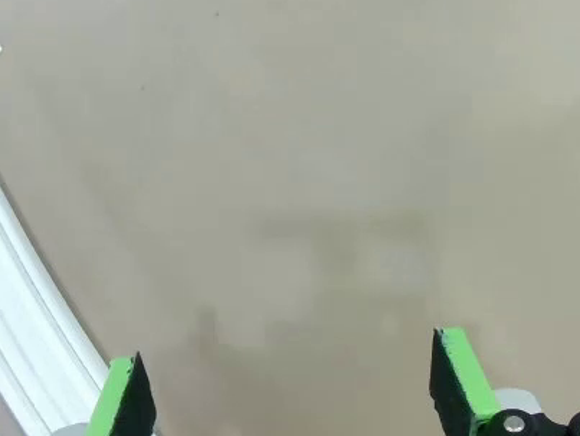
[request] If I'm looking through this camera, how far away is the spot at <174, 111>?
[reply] 26.2 centimetres from the camera.
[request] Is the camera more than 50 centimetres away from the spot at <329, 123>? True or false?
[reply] False.
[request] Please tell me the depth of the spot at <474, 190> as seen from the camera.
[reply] 24.1 centimetres or so.
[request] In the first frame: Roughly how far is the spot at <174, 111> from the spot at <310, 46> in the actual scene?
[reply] About 7.8 centimetres.
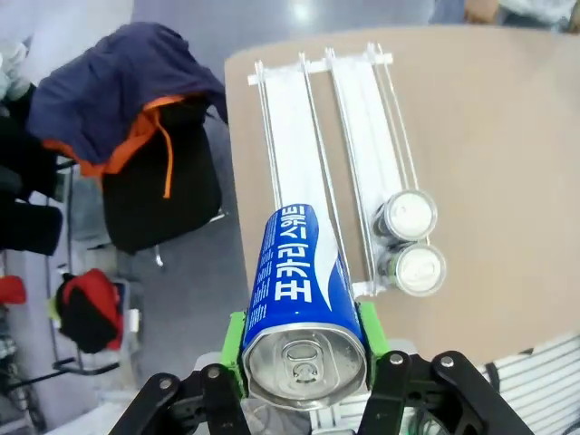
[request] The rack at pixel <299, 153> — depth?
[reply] Somewhere near 49.3 centimetres.
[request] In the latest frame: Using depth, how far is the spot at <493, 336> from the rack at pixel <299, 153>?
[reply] ~42.4 centimetres
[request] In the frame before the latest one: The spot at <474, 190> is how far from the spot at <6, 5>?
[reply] Somewhere around 30.3 centimetres.
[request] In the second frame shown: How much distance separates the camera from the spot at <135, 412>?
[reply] Around 8.1 centimetres.
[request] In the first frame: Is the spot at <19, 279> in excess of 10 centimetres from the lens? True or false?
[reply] True.
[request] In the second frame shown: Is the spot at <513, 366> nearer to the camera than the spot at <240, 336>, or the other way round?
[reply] The spot at <240, 336> is nearer.
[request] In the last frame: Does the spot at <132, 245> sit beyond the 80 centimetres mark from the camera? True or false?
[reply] True.
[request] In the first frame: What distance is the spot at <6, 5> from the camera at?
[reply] Close to 28.4 centimetres.
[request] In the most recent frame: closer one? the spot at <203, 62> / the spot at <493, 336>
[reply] Looks like the spot at <493, 336>.
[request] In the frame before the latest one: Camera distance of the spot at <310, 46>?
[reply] It's about 25.8 centimetres away.
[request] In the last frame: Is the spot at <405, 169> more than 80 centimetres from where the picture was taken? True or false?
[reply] False.
